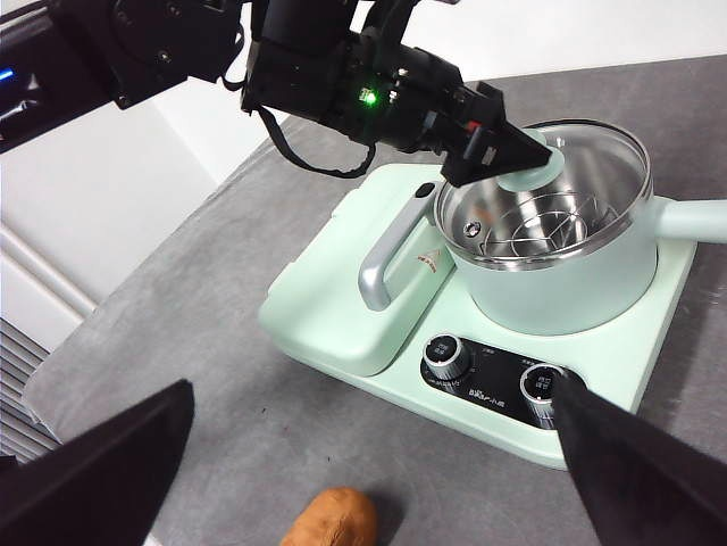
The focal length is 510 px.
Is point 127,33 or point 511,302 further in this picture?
point 511,302

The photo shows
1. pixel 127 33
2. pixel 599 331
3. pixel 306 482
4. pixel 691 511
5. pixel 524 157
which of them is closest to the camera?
pixel 691 511

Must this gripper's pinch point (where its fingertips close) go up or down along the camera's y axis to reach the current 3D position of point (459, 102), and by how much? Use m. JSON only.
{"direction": "up", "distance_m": 0.137}

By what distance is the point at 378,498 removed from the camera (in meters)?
0.428

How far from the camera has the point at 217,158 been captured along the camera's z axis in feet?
5.075

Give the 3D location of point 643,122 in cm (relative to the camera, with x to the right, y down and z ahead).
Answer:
(31.5, -17.4, 60.0)

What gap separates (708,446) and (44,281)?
1503 millimetres

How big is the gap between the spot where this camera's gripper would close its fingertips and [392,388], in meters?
0.319

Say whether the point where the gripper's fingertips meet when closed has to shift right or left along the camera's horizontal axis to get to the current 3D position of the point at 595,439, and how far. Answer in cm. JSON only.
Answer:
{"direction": "right", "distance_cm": 4.3}

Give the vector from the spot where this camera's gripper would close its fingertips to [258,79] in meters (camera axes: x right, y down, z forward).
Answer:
(-0.066, -0.139, 0.168)

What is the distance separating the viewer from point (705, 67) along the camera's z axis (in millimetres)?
618

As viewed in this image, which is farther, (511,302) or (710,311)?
(710,311)

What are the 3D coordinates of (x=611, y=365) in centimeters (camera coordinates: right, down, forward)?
(16.8, 6.6, 36.2)

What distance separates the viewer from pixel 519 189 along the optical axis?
1.223ft

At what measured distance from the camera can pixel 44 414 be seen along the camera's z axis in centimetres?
71.9

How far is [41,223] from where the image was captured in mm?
1343

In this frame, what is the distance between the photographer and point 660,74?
25.45 inches

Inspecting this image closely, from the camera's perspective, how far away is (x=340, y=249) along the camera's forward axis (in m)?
0.538

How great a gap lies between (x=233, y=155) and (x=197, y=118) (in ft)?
0.442

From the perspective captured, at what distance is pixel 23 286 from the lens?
1331 millimetres

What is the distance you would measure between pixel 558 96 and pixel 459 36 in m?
0.202

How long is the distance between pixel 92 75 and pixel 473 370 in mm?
321

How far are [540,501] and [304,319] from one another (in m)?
0.250

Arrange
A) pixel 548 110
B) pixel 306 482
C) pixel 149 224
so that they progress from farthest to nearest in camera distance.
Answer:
pixel 149 224 → pixel 548 110 → pixel 306 482

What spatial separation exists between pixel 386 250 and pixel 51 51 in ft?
0.900

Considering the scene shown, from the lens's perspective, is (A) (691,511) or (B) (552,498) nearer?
(A) (691,511)

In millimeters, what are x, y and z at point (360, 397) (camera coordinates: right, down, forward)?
(-12, 125, 506)
